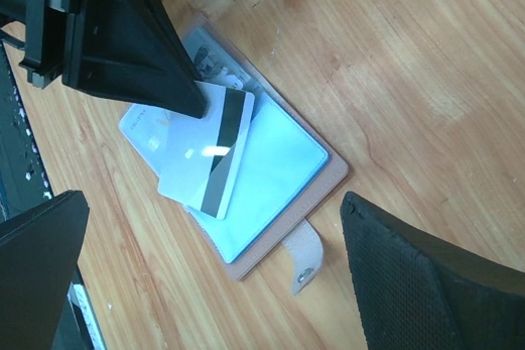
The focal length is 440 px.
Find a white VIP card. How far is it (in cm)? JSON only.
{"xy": [204, 149], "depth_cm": 28.4}
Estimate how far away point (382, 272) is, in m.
0.11
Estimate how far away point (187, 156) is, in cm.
29.0
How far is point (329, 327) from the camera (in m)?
0.24
